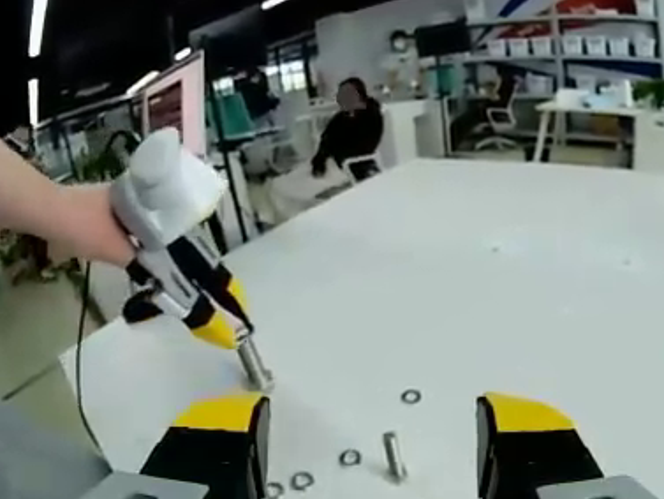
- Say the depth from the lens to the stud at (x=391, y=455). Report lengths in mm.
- about 243 millimeters
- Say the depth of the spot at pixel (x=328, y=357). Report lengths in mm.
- about 421 millimeters
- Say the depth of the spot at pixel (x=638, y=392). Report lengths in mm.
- about 246 millimeters
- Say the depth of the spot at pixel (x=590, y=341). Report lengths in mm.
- about 330 millimeters
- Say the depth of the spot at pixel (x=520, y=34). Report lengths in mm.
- about 3831 millimeters
